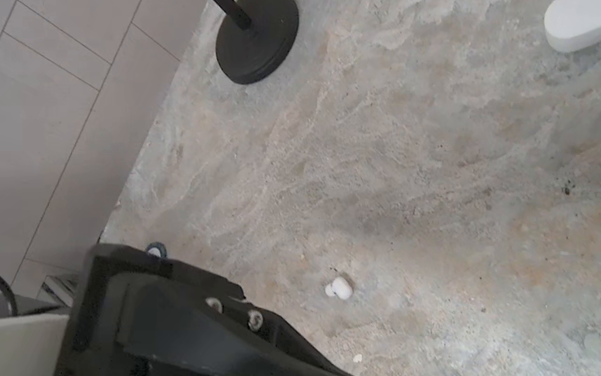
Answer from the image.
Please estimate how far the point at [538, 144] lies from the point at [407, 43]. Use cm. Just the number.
17.2
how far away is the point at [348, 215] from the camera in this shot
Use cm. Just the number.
46.8
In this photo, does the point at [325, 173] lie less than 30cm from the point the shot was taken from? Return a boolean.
False
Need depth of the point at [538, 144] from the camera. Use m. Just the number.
0.387
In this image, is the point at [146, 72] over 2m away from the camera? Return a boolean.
False
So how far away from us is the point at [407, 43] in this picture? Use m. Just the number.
0.495
